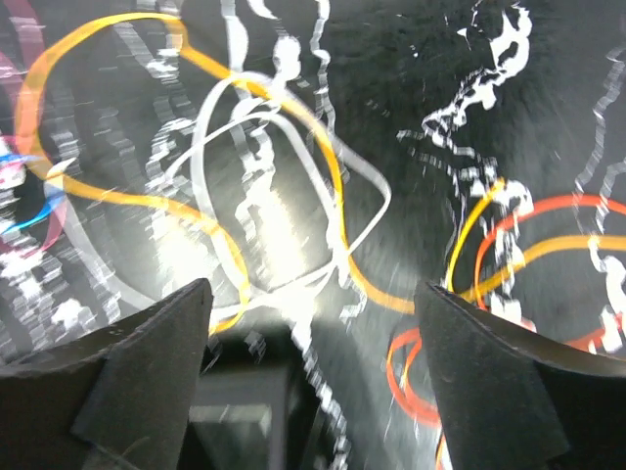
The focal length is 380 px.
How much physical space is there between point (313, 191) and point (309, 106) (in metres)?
0.05

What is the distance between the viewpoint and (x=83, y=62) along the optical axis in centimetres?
22.3

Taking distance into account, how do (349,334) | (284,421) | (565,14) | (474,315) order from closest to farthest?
(474,315) → (565,14) → (284,421) → (349,334)

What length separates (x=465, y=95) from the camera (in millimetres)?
185

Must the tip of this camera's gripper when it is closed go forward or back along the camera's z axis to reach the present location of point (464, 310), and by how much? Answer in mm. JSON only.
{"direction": "back", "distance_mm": 43}

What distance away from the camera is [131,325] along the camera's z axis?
0.316ft

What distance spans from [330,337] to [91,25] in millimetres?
233

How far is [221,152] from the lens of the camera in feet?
0.73

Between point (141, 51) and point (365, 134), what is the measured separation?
0.442 ft

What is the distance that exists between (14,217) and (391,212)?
0.27 metres

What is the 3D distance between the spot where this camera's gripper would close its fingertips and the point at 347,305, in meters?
0.10

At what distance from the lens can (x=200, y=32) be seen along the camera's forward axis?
20.3 cm

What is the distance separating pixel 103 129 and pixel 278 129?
0.11 m

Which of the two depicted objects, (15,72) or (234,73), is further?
(15,72)

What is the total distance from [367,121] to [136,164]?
0.478 ft

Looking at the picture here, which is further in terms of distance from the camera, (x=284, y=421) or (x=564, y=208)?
(x=284, y=421)

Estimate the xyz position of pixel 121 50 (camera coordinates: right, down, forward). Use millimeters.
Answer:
(-111, -108, 216)

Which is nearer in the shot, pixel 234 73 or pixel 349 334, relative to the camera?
pixel 234 73

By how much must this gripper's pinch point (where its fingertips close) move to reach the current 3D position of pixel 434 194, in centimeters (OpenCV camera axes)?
(6.5, -4.3, 5.4)

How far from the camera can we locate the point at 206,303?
5.64 inches

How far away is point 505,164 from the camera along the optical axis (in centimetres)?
19.1

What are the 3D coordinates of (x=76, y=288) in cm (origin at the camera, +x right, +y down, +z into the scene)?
(-18.1, 3.7, 28.7)

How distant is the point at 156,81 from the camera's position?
0.713ft

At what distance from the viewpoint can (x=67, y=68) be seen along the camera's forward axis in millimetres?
227

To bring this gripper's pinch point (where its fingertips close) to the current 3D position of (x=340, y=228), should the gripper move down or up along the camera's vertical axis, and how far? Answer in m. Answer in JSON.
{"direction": "up", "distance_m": 0.026}

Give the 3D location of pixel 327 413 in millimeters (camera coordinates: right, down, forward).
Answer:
(7, 125, 273)

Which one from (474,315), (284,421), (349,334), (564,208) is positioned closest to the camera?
(474,315)
